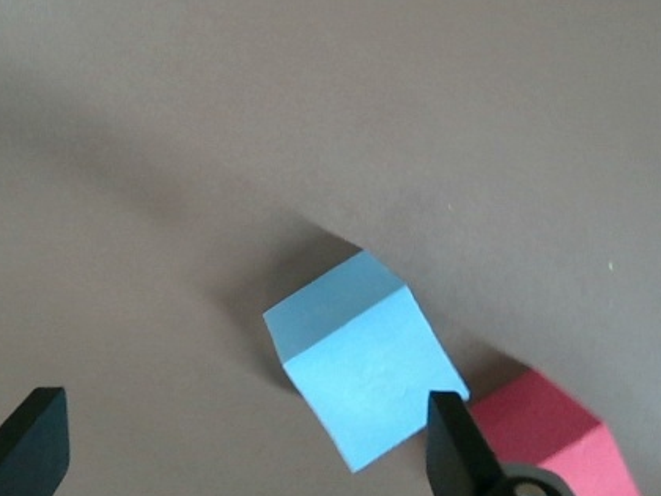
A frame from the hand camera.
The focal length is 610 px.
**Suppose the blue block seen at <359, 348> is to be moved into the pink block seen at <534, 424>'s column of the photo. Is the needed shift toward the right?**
Yes

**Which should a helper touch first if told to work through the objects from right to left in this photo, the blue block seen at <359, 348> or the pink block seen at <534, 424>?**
The pink block

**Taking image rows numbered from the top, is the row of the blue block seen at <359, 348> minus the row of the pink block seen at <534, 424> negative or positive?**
Negative

